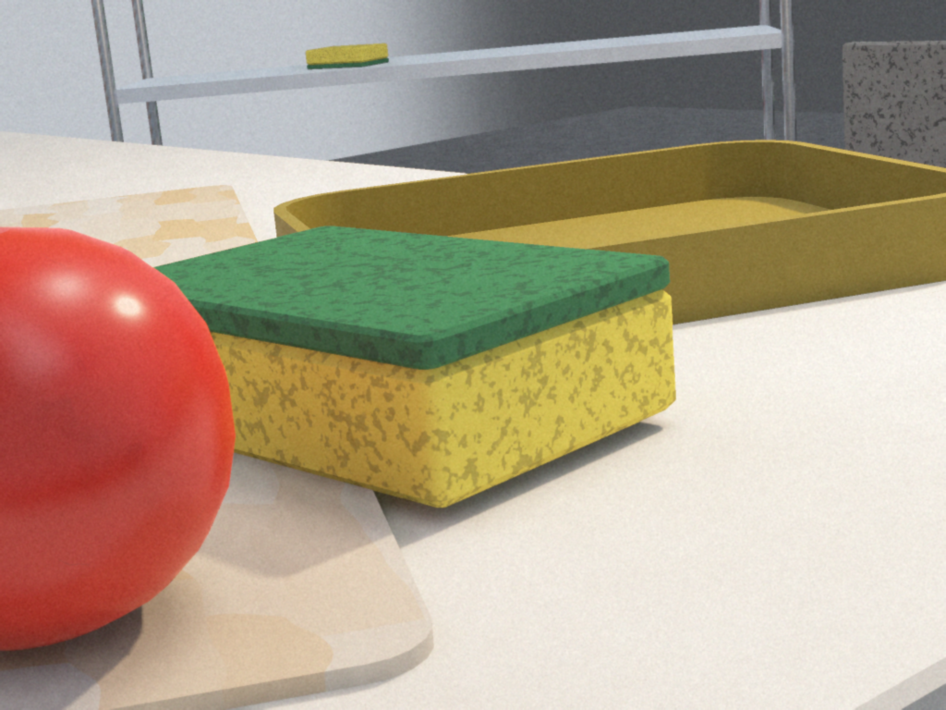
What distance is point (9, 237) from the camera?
0.206 m

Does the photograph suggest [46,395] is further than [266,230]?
No

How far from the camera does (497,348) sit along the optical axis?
26.0 centimetres

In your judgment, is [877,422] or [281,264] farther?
[281,264]

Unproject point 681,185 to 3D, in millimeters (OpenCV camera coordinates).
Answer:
(73, -60, 528)

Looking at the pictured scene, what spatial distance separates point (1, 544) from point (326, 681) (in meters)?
0.046

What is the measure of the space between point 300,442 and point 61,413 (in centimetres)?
9.0

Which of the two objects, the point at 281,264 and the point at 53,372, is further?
the point at 281,264

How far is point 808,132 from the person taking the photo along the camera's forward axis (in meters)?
5.297

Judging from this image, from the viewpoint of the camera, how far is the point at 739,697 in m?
0.190

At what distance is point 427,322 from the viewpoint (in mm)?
256

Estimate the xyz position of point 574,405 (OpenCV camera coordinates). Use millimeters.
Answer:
(19, 9, 275)

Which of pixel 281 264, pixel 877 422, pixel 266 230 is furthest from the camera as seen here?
pixel 266 230

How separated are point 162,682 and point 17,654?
0.088 ft

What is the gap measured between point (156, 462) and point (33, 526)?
1.8 centimetres

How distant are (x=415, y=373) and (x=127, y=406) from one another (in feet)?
0.218

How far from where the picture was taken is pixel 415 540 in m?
0.251

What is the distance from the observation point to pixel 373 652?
0.672 feet

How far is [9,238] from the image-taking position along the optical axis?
0.676 feet

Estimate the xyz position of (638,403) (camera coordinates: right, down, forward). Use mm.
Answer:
(32, 9, 289)

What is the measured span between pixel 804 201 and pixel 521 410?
0.273 m

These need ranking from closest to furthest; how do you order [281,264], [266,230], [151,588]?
1. [151,588]
2. [281,264]
3. [266,230]

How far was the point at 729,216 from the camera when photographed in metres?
0.497
